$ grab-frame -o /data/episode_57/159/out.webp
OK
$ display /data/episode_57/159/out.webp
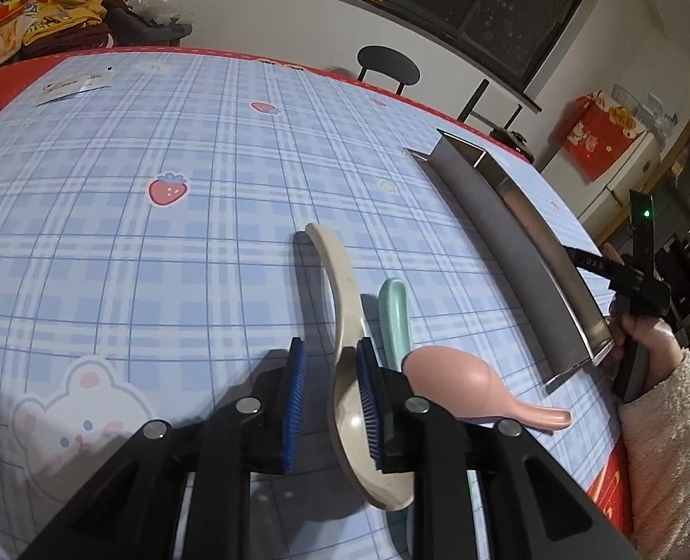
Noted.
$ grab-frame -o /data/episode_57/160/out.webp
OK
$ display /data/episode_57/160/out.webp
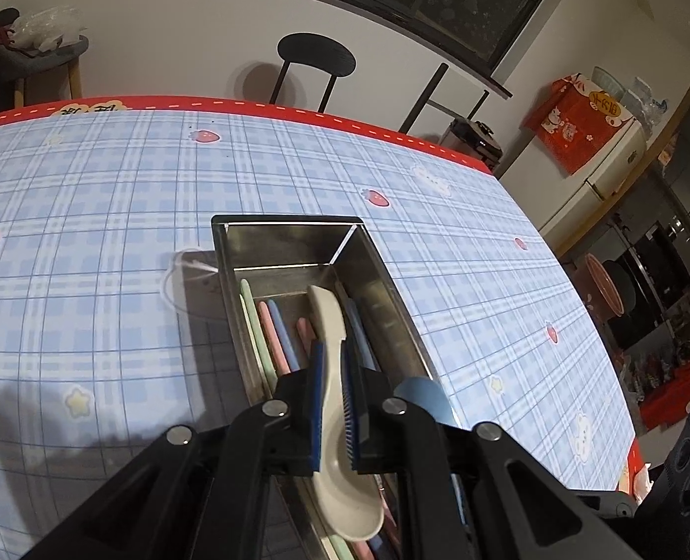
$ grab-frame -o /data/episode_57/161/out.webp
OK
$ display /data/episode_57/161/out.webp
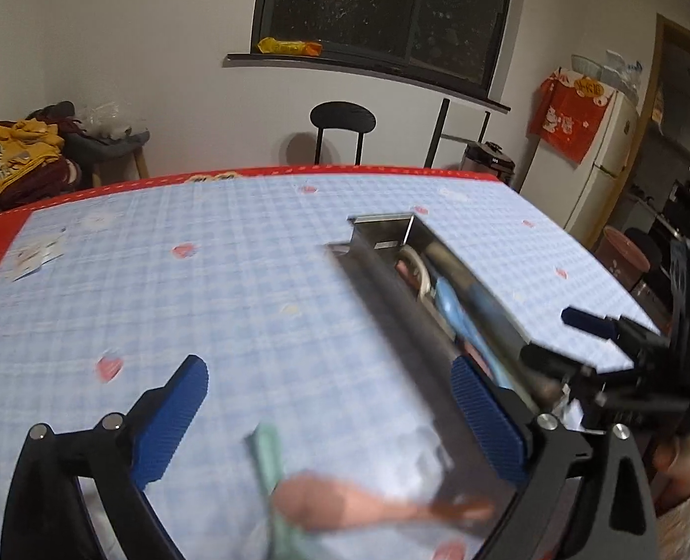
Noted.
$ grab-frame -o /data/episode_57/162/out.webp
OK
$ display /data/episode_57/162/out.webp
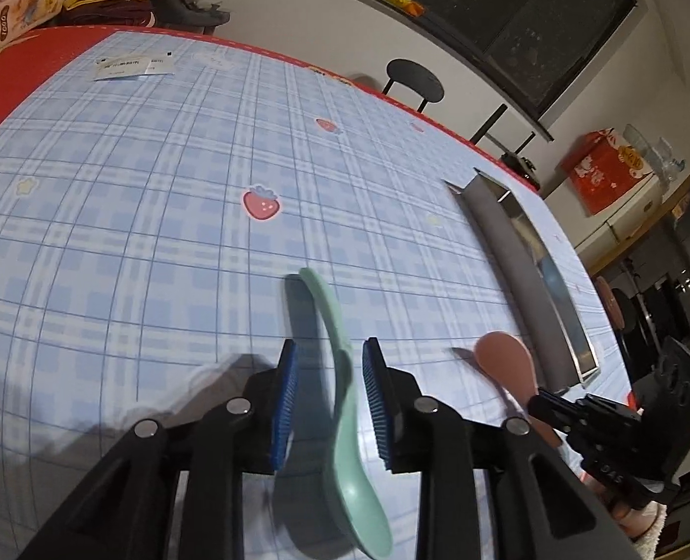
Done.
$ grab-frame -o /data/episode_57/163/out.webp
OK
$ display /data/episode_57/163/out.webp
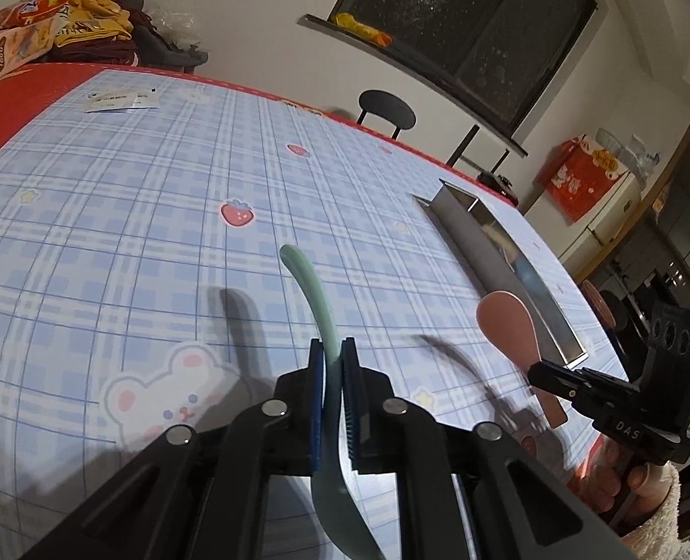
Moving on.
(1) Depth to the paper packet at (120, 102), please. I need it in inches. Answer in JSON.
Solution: {"result_in": 8.8}
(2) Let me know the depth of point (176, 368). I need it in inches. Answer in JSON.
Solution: {"result_in": 4.6}
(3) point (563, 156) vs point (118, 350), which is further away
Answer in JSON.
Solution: {"result": "point (563, 156)"}
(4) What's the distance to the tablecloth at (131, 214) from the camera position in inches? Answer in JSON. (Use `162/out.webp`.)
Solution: {"result_in": 5.2}
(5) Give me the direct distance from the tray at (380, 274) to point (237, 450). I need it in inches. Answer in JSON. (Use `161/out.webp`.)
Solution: {"result_in": 8.0}
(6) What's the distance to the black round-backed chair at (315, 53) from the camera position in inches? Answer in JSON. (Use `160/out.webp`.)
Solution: {"result_in": 28.6}
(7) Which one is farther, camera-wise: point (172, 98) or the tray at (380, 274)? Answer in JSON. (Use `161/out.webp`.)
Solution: {"result": "point (172, 98)"}
